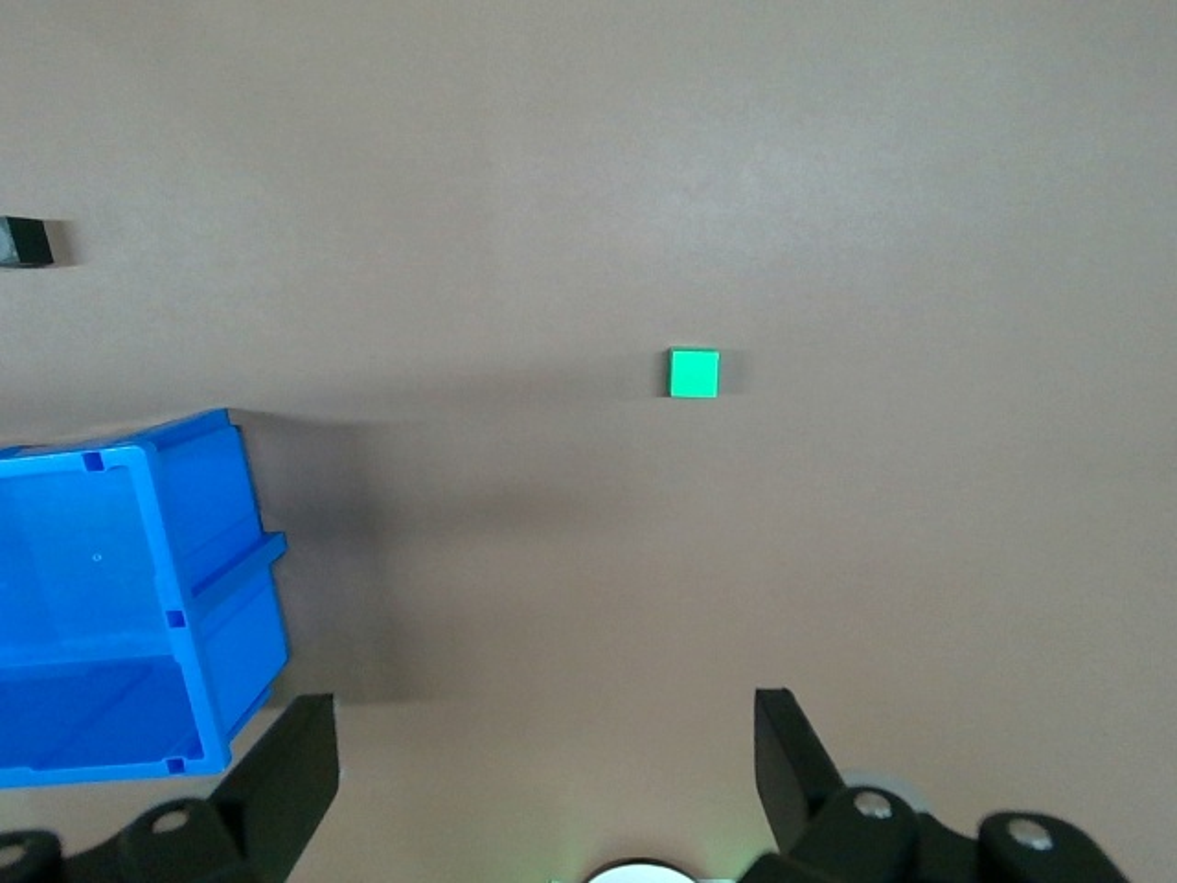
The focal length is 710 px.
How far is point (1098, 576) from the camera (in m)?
0.60
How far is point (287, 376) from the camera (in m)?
0.60
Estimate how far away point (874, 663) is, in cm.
62.9
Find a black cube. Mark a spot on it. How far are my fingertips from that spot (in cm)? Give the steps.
Where the fingertips would meet: at (546, 703), depth ≈ 16.4 cm
Black cube: at (26, 243), depth ≈ 55.7 cm
Ahead = object depth − fingertip depth = 55.7 − 16.4 = 39.3 cm
Right of the fingertips ≈ -43.7 cm
Down from the fingertips ≈ -21.8 cm
Total distance = √(ahead² + right² + down²) = √(39.3² + (-43.7)² + (-21.8)²) = 62.7 cm
